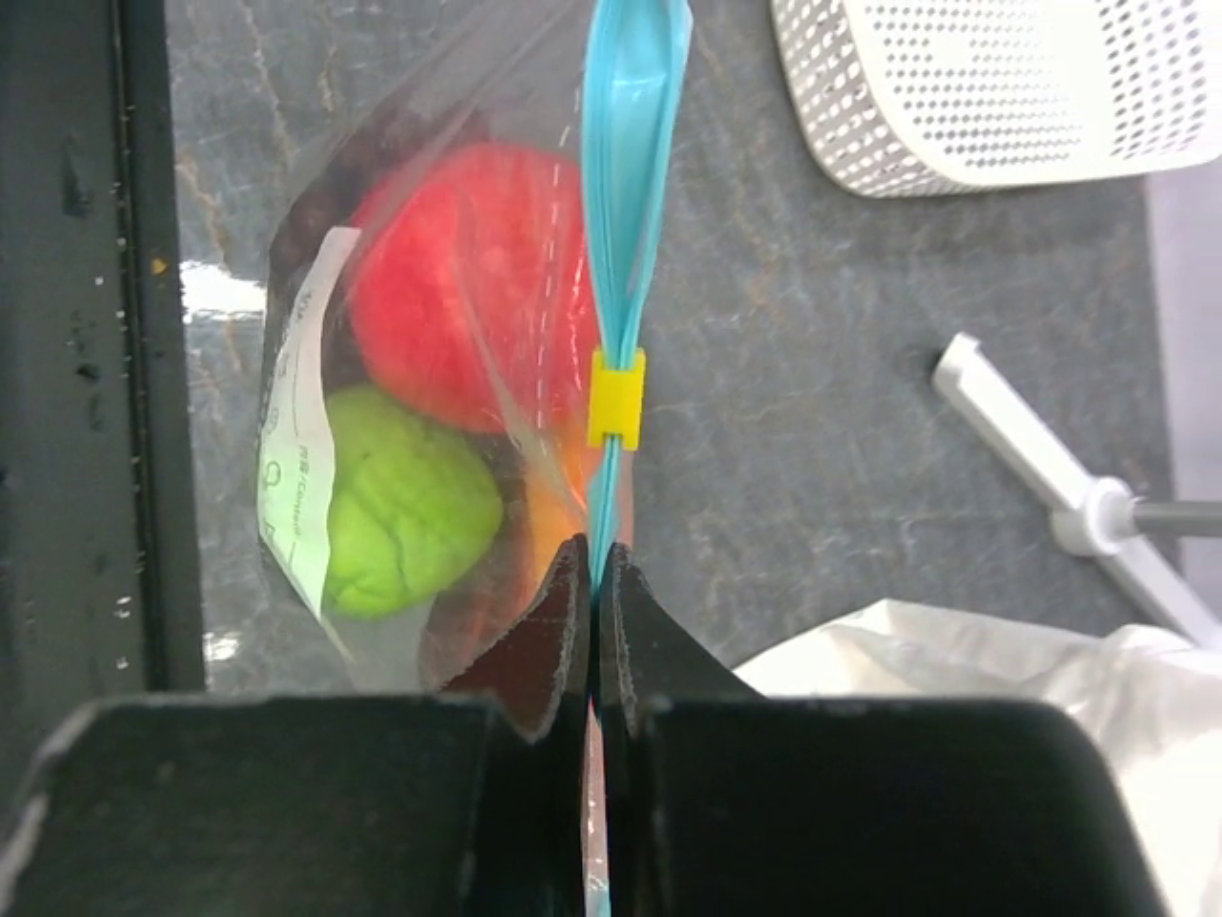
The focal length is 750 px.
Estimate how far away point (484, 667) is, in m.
0.087
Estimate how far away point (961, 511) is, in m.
0.500
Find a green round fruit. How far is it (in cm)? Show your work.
Pixel: (398, 522)
Endpoints: (412, 603), (416, 412)
Span in pixels = √((416 - 412)² + (603 - 412)²) = 191 px
Physical span ≈ 5.1 cm
Distance = focal length · physical span / span in pixels = 750 · 5.1 / 191 = 20.0 cm
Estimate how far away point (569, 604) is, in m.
0.110
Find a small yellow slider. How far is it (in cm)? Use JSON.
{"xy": [615, 400], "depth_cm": 10.8}
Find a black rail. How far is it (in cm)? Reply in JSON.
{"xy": [96, 344], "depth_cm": 30.3}
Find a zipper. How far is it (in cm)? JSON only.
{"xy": [631, 172], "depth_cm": 10.4}
